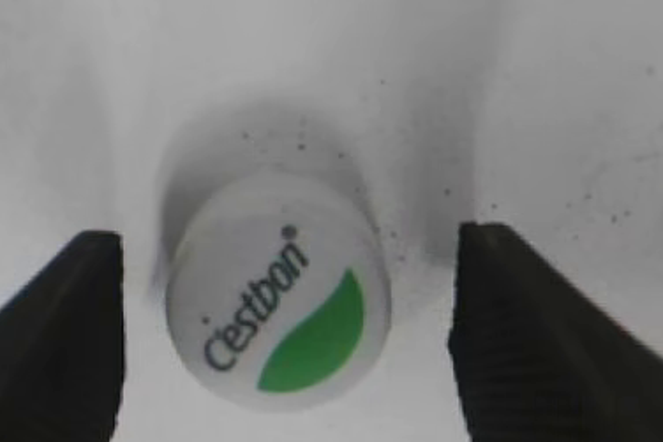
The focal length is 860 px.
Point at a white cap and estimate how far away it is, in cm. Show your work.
Position in the image: (281, 310)
Opposite edges: (270, 407), (287, 172)
Apparent span = sqrt((287 - 270)^2 + (407 - 172)^2) = 236 px
Actual span ≈ 3.1 cm
Distance from the camera = focal length * actual span / apparent span = 860 * 3.1 / 236 = 11.3 cm
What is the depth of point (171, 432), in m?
0.129
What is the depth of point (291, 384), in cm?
11.4
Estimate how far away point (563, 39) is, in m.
0.112
